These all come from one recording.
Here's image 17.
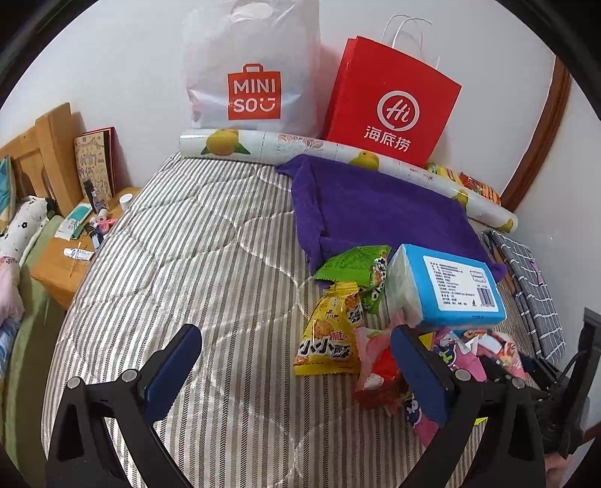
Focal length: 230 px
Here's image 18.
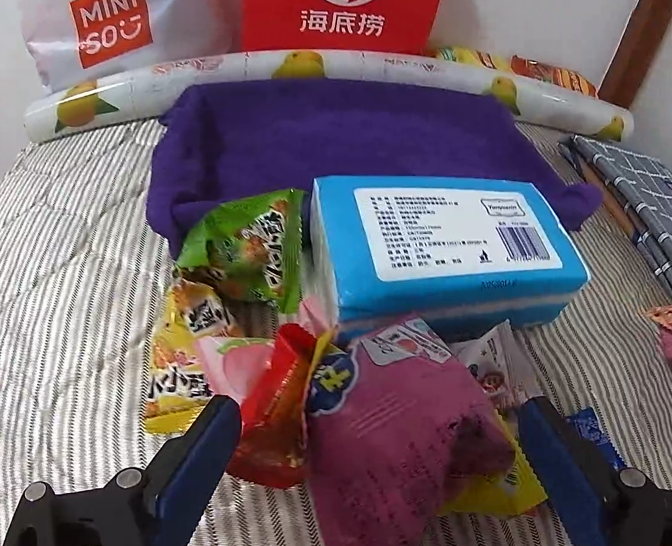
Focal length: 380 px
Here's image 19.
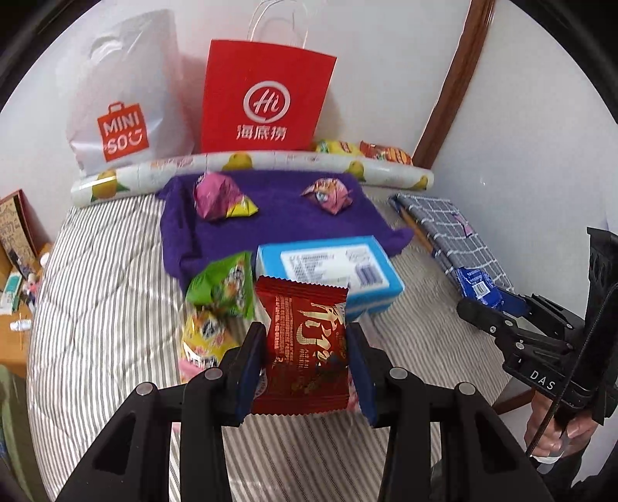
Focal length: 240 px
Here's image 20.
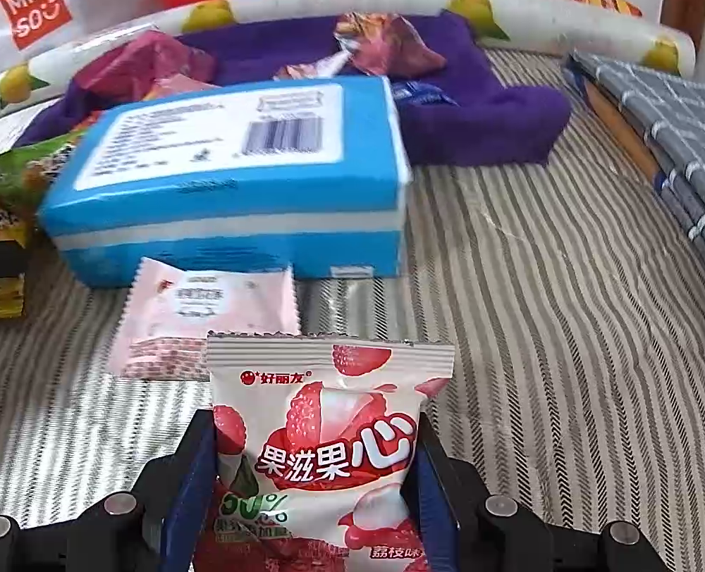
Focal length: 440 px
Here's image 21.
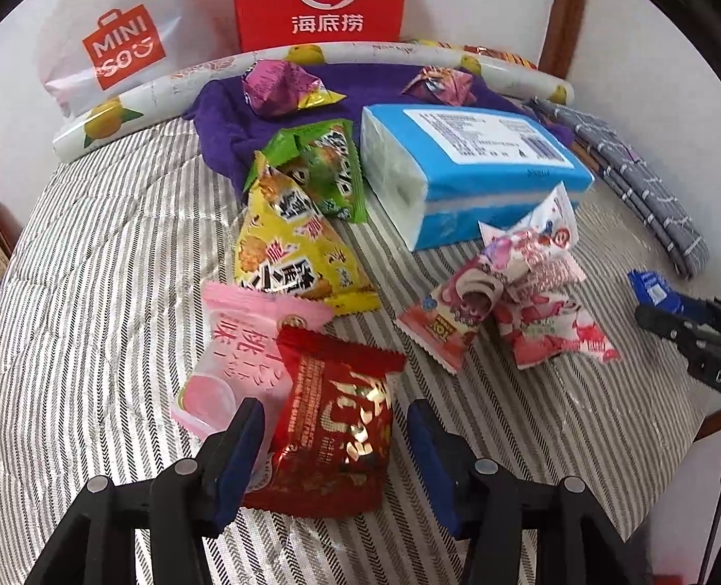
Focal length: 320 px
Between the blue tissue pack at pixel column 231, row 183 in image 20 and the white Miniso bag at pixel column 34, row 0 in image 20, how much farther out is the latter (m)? about 0.156 m
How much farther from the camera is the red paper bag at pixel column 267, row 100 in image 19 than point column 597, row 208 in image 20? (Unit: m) 0.117 m
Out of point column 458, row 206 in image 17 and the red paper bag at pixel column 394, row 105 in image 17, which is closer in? the red paper bag at pixel column 394, row 105 in image 17
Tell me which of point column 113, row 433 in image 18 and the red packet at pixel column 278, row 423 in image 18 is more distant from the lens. point column 113, row 433 in image 18
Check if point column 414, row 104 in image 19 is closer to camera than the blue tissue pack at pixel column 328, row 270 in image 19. no
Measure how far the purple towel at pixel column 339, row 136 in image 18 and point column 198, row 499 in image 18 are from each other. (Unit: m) about 0.329 m
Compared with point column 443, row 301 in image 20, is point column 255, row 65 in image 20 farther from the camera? yes
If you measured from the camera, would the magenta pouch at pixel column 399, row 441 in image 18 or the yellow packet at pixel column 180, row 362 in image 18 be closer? the magenta pouch
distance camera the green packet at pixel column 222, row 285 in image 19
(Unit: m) about 0.217 m
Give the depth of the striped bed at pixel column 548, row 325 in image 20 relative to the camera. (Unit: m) about 0.174 m
